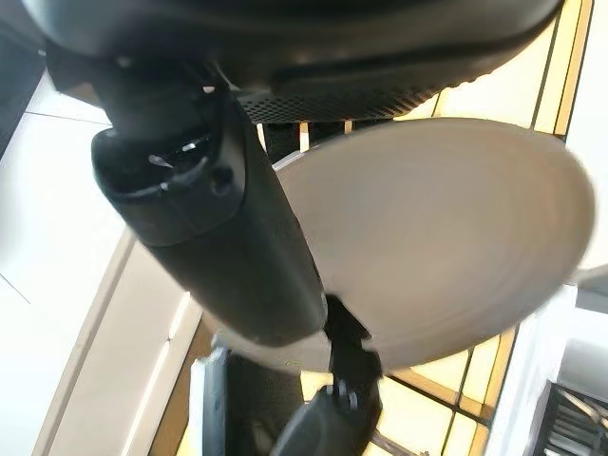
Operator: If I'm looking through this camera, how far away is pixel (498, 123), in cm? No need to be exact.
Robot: 9cm.
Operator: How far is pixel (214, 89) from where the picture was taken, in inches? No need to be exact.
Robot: 2in.
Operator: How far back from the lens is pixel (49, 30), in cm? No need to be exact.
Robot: 4cm.
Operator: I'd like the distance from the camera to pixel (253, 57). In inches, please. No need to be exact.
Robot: 2in.
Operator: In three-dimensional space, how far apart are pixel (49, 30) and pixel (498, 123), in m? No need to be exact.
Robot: 0.11m.
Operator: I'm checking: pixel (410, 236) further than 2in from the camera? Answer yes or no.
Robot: Yes.
